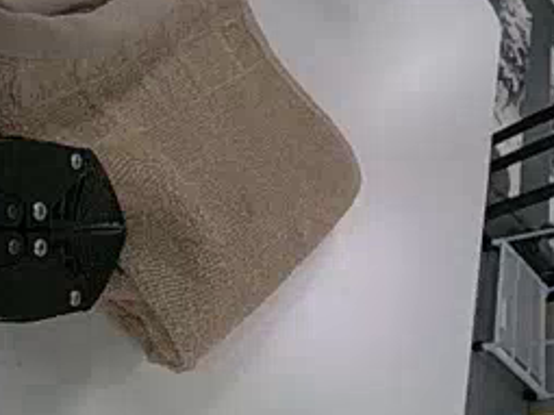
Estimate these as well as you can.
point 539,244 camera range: 2.41m
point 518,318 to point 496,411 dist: 0.40m
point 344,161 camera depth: 0.32m
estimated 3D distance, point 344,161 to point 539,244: 2.47m
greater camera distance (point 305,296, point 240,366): Point 305,296
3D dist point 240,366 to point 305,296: 0.07m
